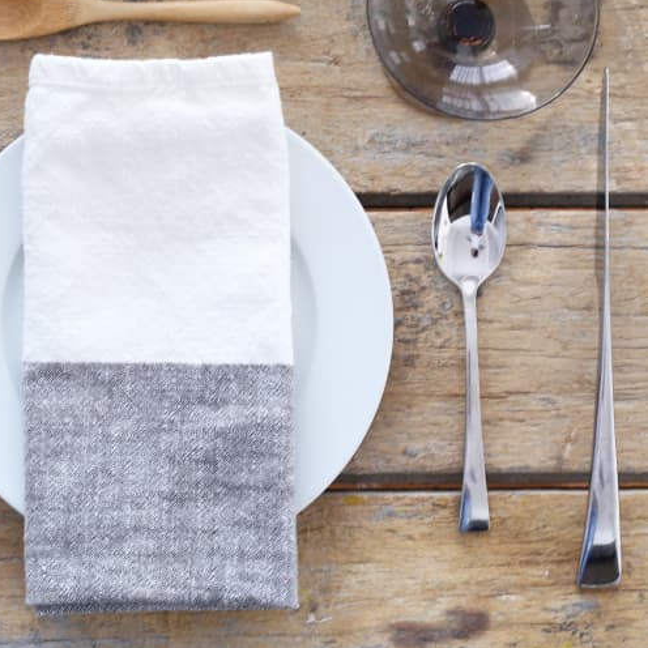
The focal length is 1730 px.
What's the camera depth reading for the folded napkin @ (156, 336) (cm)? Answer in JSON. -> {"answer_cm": 83.5}
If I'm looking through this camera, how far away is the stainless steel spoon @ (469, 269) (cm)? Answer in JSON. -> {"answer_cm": 87.3}
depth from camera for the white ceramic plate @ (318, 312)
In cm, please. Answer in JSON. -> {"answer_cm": 85.1}
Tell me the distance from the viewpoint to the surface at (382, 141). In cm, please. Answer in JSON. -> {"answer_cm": 88.9}
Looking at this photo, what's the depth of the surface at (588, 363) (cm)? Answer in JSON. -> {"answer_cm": 87.7}
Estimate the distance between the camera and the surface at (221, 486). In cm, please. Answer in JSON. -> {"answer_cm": 82.6}
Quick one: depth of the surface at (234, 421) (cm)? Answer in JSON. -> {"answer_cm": 82.5}
